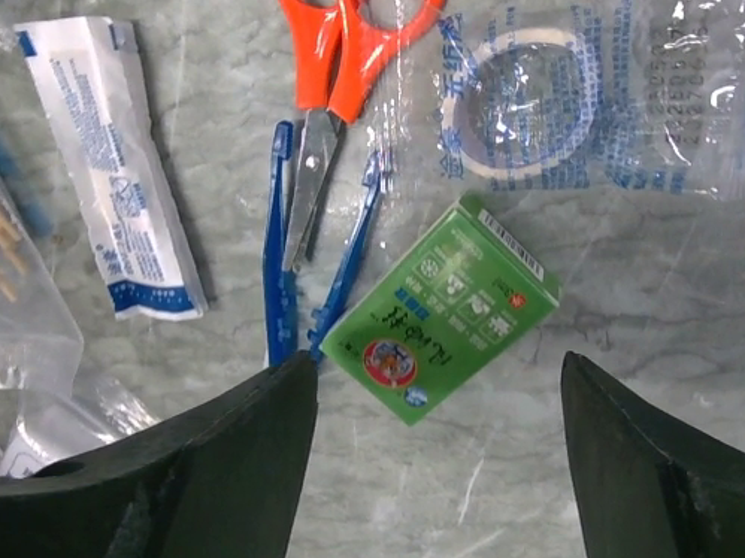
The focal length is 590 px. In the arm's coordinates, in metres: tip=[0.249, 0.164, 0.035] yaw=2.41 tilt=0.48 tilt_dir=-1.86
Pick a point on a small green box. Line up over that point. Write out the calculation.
Small green box: at (441, 308)
Where the gripper would land: (442, 355)
Error right in the picture ≈ -0.001 m
Error up in the picture ≈ 0.014 m
Picture right, in the arm's axes = (cos(yaw), sin(yaw)) = (cos(2.41), sin(2.41)) = (-0.744, 0.668)
Picture up, in the arm's axes = (-sin(yaw), cos(yaw)) = (-0.668, -0.744)
Move = error right × picture right + error up × picture up = -0.001 × (-0.744, 0.668) + 0.014 × (-0.668, -0.744) = (-0.009, -0.011) m
Target = tip + move = (0.249, 0.164) + (-0.009, -0.011) = (0.240, 0.153) m
Distance to move = √((-0.009)² + (-0.011)²) = 0.014 m
Lined up to begin with (within 0.02 m)? 0.014 < 0.02, so yes
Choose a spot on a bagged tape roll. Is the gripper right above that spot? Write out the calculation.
Bagged tape roll: at (597, 100)
Where the gripper would land: (442, 355)
Error right in the picture ≈ 0.033 m
Error up in the picture ≈ 0.063 m
Picture right, in the arm's axes = (cos(yaw), sin(yaw)) = (cos(2.41), sin(2.41)) = (-0.744, 0.668)
Picture up, in the arm's axes = (-sin(yaw), cos(yaw)) = (-0.668, -0.744)
Move = error right × picture right + error up × picture up = 0.033 × (-0.744, 0.668) + 0.063 × (-0.668, -0.744) = (-0.067, -0.025) m
Target = tip + move = (0.249, 0.164) + (-0.067, -0.025) = (0.182, 0.139) m
Distance to move = √((-0.067)² + (-0.025)²) = 0.072 m
Lined up (within 0.02 m)? 0.072 ≥ 0.02, so no
